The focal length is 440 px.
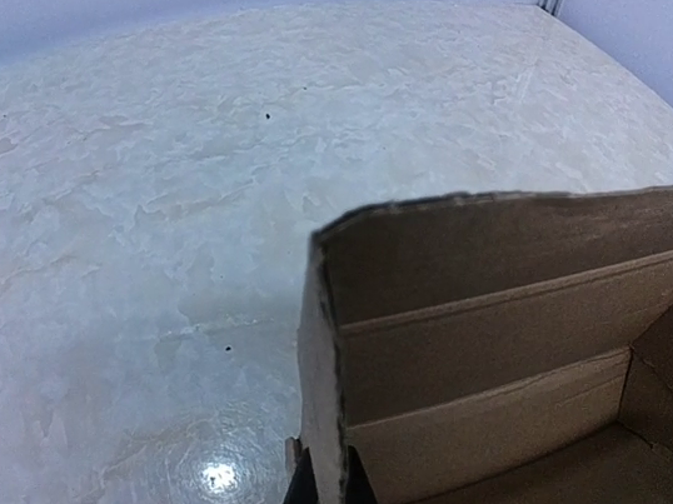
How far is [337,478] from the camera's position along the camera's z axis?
0.070 metres

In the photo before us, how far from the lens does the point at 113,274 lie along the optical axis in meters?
0.235

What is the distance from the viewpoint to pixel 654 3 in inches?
18.77

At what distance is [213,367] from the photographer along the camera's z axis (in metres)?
0.208

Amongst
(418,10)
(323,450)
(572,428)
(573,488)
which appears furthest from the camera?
(418,10)

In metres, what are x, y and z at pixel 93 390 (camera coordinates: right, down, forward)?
(-0.122, 0.070, 0.191)

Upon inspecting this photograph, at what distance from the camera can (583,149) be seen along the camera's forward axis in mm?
356

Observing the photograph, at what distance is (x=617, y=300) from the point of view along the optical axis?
0.138 meters

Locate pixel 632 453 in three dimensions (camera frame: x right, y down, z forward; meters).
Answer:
(0.152, 0.103, 0.175)

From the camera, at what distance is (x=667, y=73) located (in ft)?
1.654

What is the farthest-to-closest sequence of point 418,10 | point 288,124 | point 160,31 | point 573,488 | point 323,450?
point 418,10
point 160,31
point 288,124
point 573,488
point 323,450

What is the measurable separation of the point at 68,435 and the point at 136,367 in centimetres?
5.2

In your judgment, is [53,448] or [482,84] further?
[482,84]

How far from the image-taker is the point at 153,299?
0.228 metres

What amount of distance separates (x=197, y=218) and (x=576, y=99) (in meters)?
0.408

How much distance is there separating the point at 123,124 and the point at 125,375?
0.219m

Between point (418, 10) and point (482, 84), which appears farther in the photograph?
point (418, 10)

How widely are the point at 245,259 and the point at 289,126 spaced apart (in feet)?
0.428

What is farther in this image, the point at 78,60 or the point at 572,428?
the point at 78,60

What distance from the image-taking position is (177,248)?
251mm

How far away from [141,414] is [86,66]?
37.4 centimetres

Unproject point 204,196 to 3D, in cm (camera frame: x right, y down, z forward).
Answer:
(-8.6, -3.6, 27.9)

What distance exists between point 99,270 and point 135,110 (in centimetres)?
16.8
